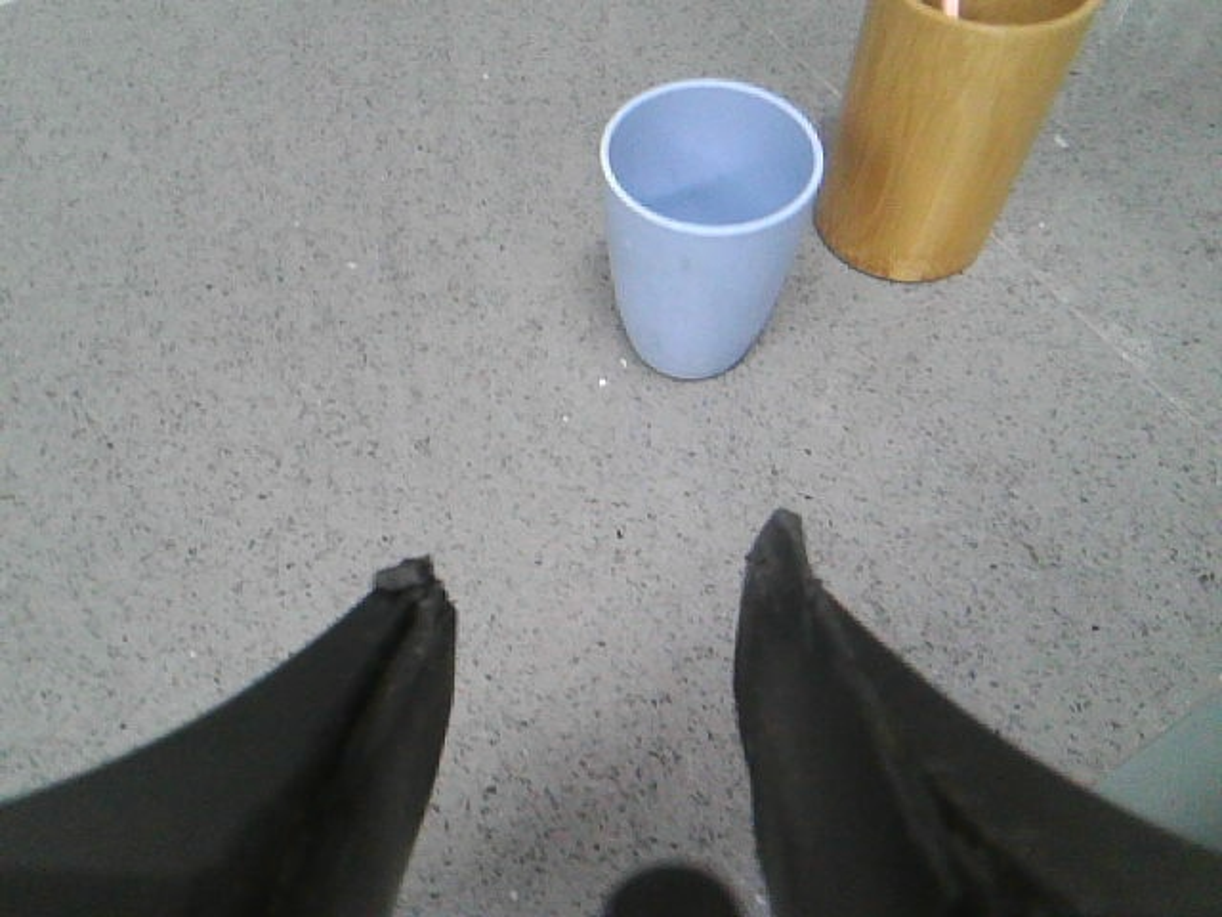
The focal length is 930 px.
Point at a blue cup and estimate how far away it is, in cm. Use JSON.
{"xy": [711, 161], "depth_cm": 36.8}
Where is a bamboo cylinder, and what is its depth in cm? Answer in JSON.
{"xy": [948, 96], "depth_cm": 34.9}
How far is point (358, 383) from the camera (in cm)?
40.4
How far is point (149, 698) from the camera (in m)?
0.329
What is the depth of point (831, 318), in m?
0.422
